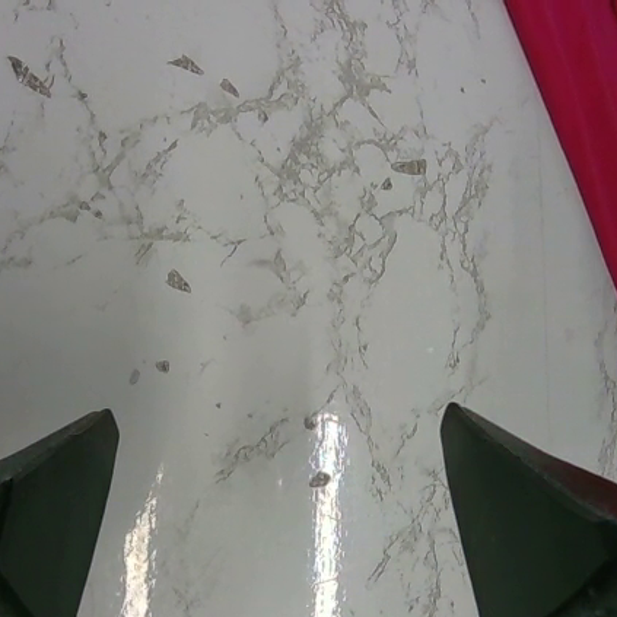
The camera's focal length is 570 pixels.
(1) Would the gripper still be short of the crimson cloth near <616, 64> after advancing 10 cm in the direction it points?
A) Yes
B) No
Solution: A)
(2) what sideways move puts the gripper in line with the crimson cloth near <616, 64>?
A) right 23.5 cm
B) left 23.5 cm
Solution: A)
